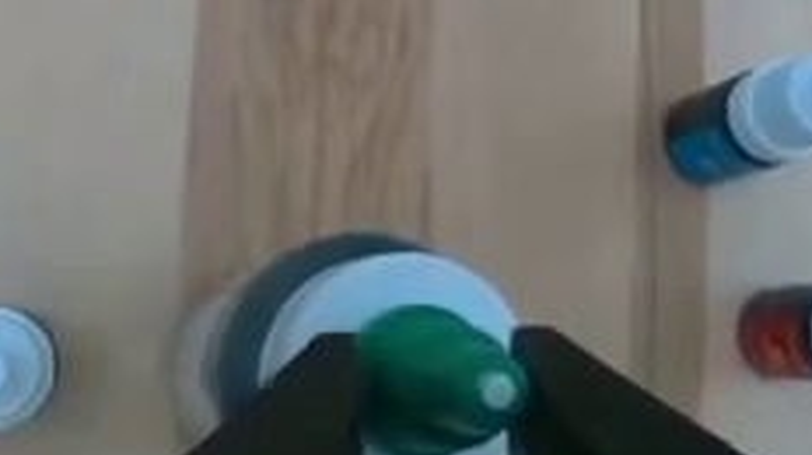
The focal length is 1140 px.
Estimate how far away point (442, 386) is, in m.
0.097
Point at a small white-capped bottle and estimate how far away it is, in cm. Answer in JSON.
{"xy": [764, 120], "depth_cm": 20.1}
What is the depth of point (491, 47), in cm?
22.6
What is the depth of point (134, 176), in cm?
20.7
